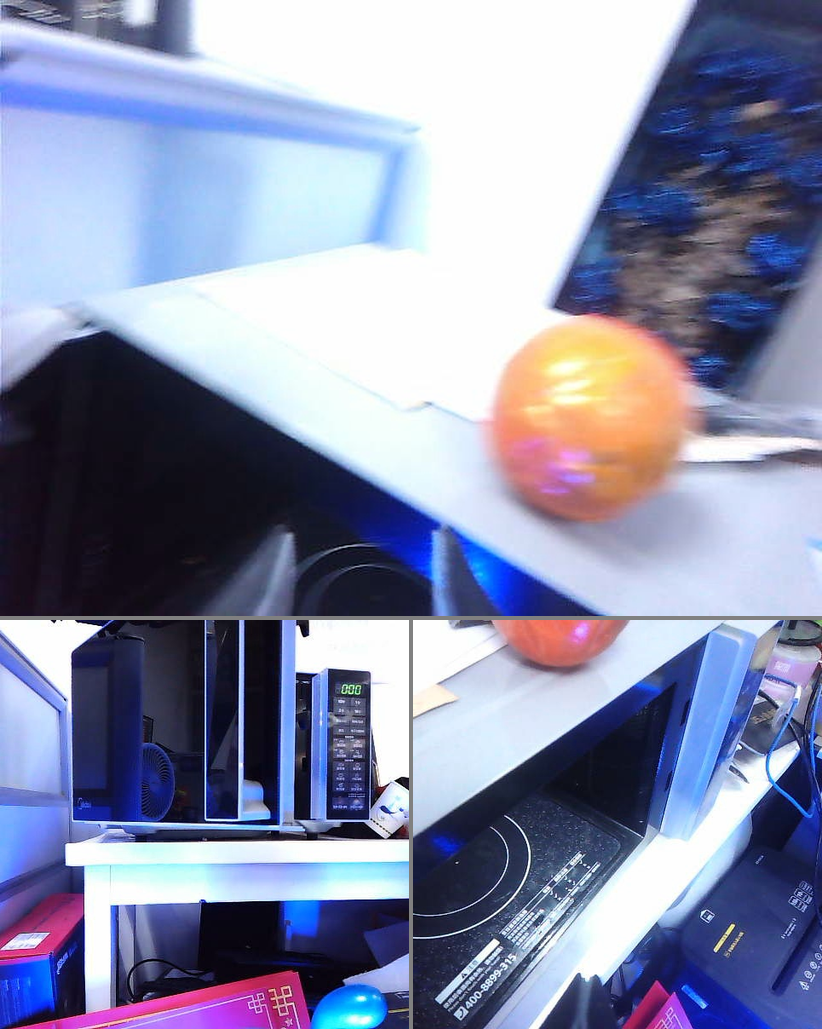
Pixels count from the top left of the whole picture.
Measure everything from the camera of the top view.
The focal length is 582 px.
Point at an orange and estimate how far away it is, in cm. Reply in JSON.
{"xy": [590, 413], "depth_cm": 19.4}
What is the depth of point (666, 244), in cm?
60.6
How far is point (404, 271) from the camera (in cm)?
46.5
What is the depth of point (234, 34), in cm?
98.6
